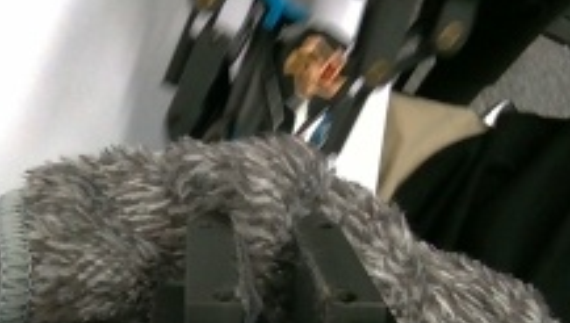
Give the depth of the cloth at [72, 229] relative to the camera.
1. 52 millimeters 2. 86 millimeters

2.

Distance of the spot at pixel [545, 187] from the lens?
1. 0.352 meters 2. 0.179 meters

1.

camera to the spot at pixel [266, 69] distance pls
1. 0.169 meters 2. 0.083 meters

1.

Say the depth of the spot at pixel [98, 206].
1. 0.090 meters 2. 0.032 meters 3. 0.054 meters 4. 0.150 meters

1.

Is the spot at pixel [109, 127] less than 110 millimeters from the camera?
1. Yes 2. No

2.

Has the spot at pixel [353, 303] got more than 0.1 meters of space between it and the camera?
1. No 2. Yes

1.

